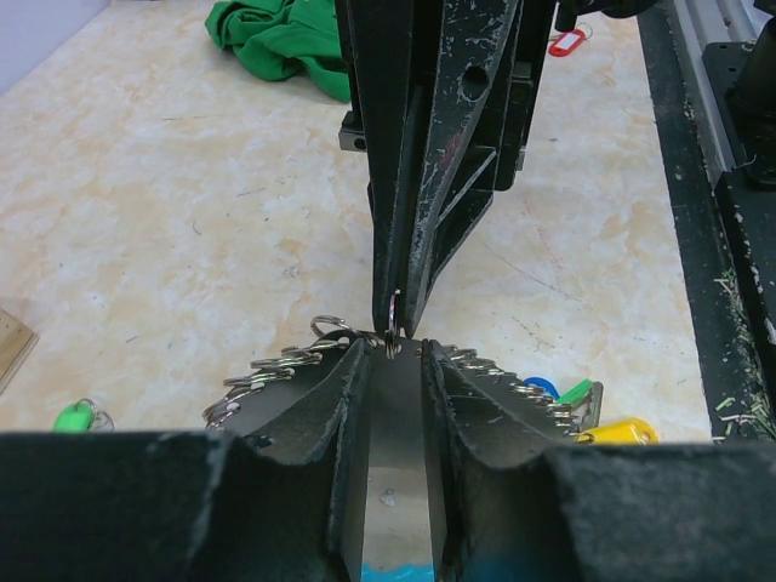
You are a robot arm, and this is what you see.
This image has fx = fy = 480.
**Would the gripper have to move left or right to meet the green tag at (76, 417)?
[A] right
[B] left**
B

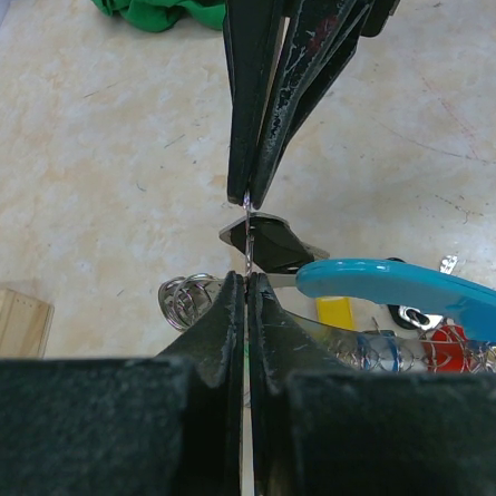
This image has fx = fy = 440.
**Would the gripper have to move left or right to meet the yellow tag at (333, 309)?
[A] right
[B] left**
A

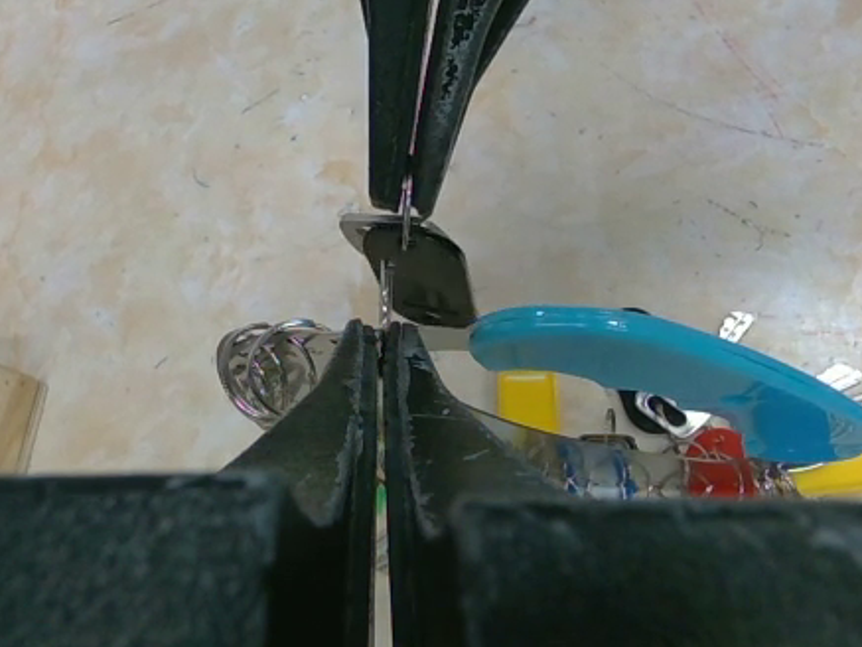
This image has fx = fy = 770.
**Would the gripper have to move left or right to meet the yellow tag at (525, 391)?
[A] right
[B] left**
A

